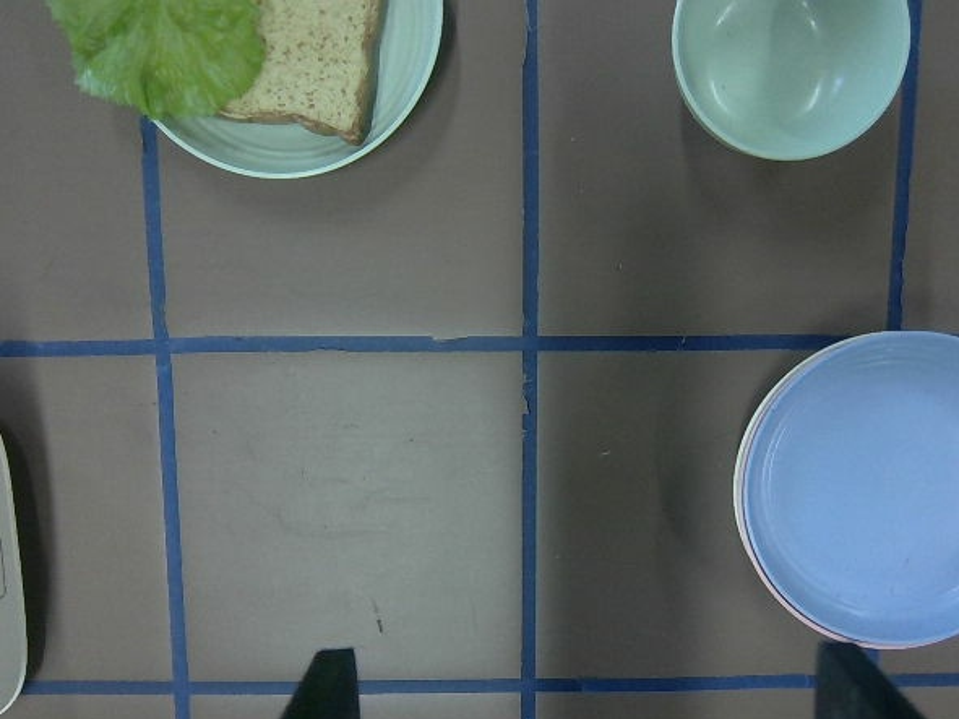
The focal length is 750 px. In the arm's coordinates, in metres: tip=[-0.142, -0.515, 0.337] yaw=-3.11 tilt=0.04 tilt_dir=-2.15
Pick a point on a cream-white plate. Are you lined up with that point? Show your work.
Cream-white plate: pixel (239, 146)
Spot straight below the gripper: (534, 437)
Offset right in the image ~ -0.180 m
Offset up in the image ~ 0.189 m
Image right, in the arm's axes = (cos(yaw), sin(yaw)) = (cos(-3.11), sin(-3.11)) = (-1.000, -0.032)
Image up, in the arm's axes = (-sin(yaw), cos(yaw)) = (0.032, -1.000)
Move = offset right * image right + offset up * image up = -0.180 * (-1.000, -0.032) + 0.189 * (0.032, -1.000) = (0.186, -0.183) m
New position = tip + move = (-0.142, -0.515) + (0.186, -0.183) = (0.044, -0.698) m
Distance to move = sqrt(0.186**2 + (-0.183)**2) = 0.261 m
Lined up (within 0.02 m)? 0.261 >= 0.02, so no
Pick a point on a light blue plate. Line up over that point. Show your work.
Light blue plate: pixel (888, 479)
Spot straight below the gripper: (534, 437)
Offset right in the image ~ 0.237 m
Offset up in the image ~ -0.033 m
Image right, in the arm's axes = (cos(yaw), sin(yaw)) = (cos(-3.11), sin(-3.11)) = (-1.000, -0.032)
Image up, in the arm's axes = (-sin(yaw), cos(yaw)) = (0.032, -1.000)
Move = offset right * image right + offset up * image up = 0.237 * (-1.000, -0.032) + (-0.033) * (0.032, -1.000) = (-0.238, 0.025) m
New position = tip + move = (-0.142, -0.515) + (-0.238, 0.025) = (-0.380, -0.490) m
Distance to move = sqrt((-0.238)**2 + 0.025**2) = 0.239 m
Already lined up (within 0.02 m)? 0.239 >= 0.02, so no
